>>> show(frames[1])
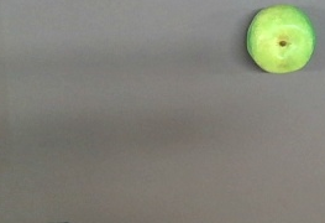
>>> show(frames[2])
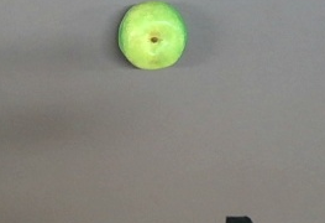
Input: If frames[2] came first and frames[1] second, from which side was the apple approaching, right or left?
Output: left
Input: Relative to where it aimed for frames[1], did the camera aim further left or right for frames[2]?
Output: right
